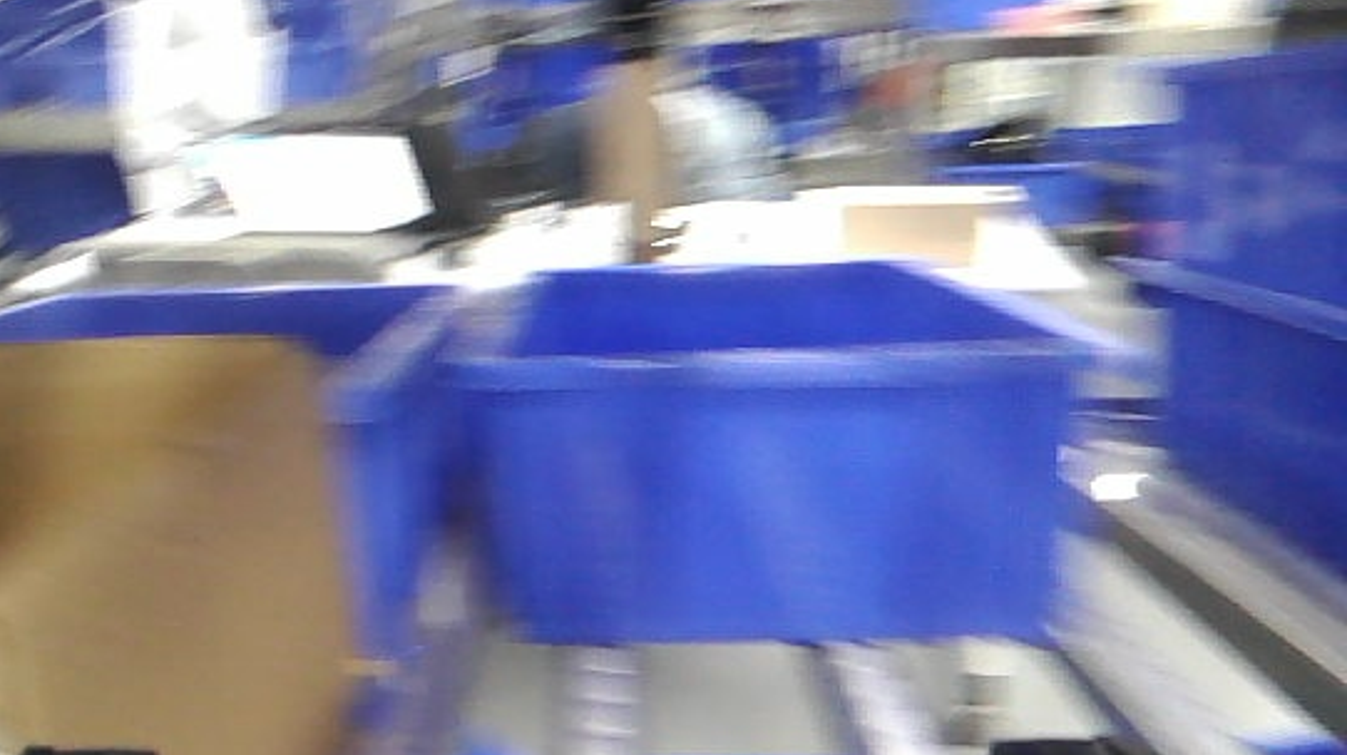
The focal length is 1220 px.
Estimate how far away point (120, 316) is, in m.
0.903
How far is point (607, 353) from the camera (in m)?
1.000
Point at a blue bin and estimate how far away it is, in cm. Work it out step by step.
Position in the image: (796, 453)
Edges: (483, 454), (1057, 451)
Span in the image = sqrt((1057 - 483)^2 + (454 - 451)^2) = 574 px
Real span: about 30.8 cm
Distance = focal length * real span / span in the image = 1220 * 30.8 / 574 = 65.5 cm
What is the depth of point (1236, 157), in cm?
80.1
